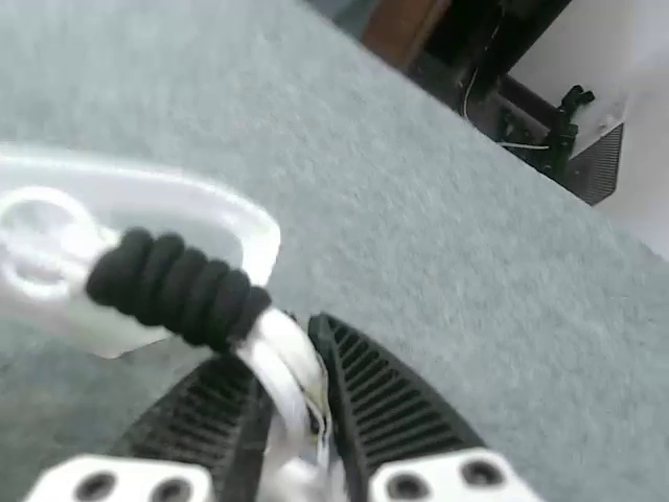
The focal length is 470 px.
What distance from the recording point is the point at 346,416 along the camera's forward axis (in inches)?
3.77

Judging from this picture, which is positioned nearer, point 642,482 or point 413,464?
point 413,464

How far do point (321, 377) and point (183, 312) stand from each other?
3.6 centimetres

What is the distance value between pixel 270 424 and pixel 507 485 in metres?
0.053

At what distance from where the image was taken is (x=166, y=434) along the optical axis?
8.8 cm

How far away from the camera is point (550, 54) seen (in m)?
1.632

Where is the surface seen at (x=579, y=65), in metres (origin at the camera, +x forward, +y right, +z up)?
(1.550, 0.814, 0.587)

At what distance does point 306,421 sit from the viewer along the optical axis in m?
0.108

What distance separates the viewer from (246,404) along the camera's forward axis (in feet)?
0.325

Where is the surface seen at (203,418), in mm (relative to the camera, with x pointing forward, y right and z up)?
(93, -25, -34)

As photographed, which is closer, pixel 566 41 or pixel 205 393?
pixel 205 393

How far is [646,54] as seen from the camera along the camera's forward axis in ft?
4.430

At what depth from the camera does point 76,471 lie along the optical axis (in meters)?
0.073

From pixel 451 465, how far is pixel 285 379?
0.042 metres

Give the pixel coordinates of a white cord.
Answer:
[280,366]

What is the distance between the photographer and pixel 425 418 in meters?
0.094

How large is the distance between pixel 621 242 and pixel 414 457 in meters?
0.495
